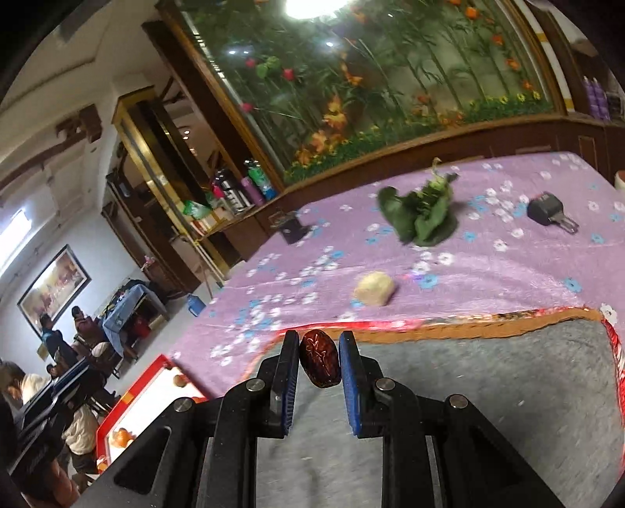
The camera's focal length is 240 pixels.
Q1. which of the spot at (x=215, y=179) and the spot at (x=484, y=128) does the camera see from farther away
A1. the spot at (x=215, y=179)

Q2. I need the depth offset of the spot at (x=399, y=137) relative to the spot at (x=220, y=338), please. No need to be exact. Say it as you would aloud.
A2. sixty-seven centimetres

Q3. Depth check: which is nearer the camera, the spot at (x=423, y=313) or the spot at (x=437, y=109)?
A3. the spot at (x=423, y=313)

